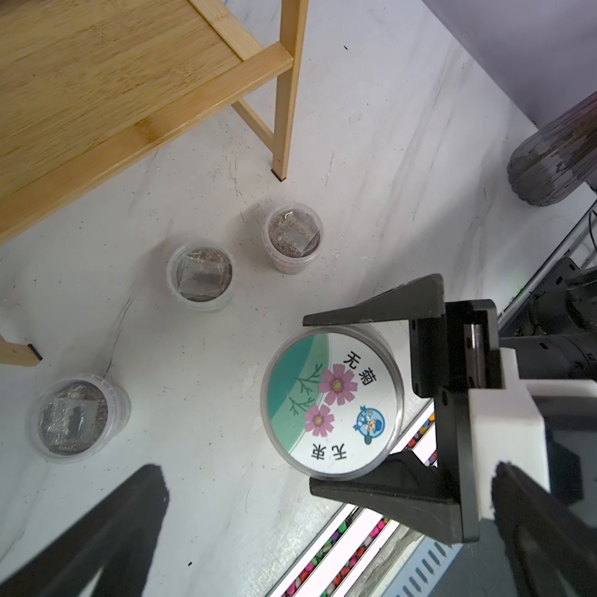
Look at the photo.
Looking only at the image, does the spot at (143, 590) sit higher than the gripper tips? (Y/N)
N
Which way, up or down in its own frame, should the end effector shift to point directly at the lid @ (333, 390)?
down
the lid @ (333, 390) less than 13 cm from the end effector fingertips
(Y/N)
Y
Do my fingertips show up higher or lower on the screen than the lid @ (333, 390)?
lower
